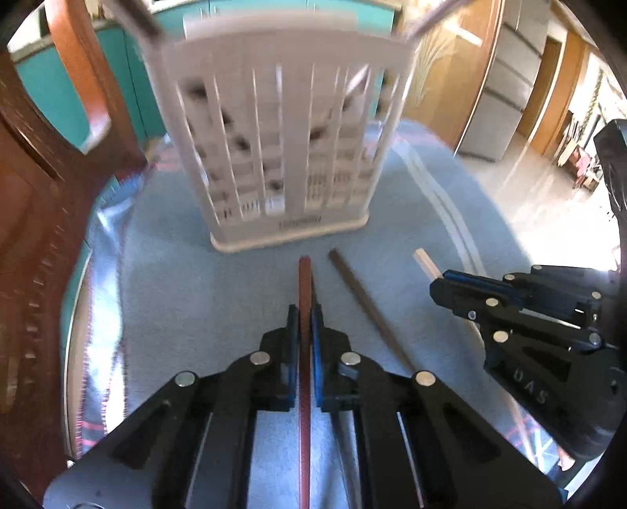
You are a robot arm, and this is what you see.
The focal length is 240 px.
In camera coordinates, the white slotted utensil basket at 286,156 has a depth of 13.7 centimetres.
Between the spot at pixel 283,340 and the blue cloth at 176,297, the more distant from the lens is the blue cloth at 176,297.
The spot at pixel 178,95 lies at roughly 8.6 centimetres from the camera.
From the viewpoint of this photo, the red chopstick at 305,282 is 14.2 centimetres away.
Comparing how far the spot at pixel 231,246 and the spot at pixel 452,127 are from the camera, the farther is the spot at pixel 452,127.
